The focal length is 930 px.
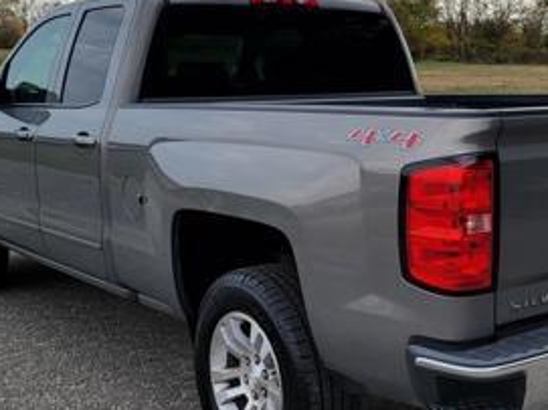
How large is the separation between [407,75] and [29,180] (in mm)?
2118

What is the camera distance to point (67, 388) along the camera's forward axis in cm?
452

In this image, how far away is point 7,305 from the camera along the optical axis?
6024 mm

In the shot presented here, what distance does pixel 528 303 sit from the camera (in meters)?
2.77

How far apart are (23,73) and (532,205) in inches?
143

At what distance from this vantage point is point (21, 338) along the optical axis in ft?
17.4

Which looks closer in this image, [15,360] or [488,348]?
[488,348]

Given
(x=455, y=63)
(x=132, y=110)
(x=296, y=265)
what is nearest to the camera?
(x=296, y=265)

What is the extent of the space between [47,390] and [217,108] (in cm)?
173

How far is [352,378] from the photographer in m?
3.00

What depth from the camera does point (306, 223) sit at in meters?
3.05

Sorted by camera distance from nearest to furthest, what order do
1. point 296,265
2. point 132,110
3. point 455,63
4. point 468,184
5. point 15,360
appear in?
point 468,184 < point 296,265 < point 132,110 < point 15,360 < point 455,63

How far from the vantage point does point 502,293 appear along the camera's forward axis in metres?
2.69

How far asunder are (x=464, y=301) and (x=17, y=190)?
3.34 metres

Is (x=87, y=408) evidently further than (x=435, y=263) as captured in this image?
Yes

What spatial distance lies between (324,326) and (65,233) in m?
2.15

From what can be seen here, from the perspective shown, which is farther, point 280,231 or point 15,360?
point 15,360

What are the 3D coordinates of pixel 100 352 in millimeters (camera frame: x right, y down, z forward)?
(-916, 786, 5041)

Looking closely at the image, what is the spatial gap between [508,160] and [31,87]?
132 inches

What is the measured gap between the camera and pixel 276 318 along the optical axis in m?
3.20

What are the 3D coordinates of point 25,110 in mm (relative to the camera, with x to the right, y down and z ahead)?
(-1336, -514, 5176)

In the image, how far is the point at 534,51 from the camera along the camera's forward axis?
7624 centimetres

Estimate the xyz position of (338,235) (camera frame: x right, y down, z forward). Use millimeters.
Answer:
(206, 96, 2921)
